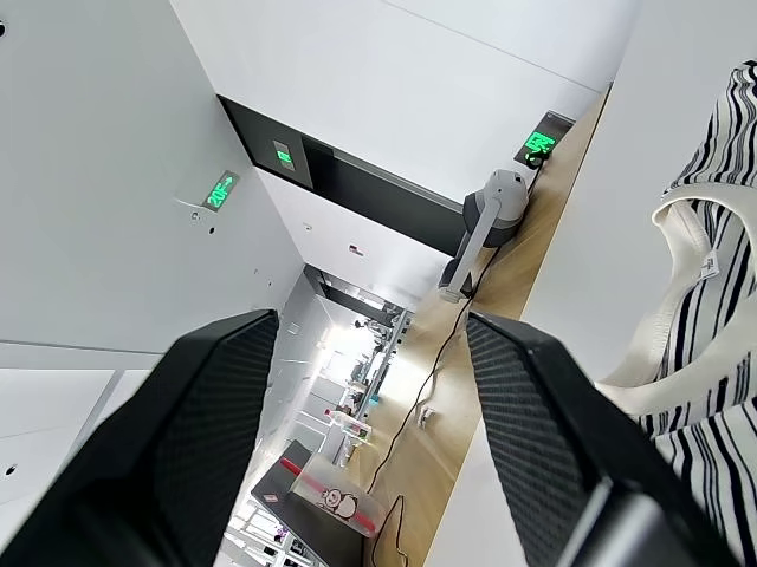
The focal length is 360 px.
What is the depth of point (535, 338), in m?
0.07
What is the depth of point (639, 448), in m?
0.05
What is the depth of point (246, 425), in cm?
8.3
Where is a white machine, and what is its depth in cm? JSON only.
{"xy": [492, 209], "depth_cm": 63.8}
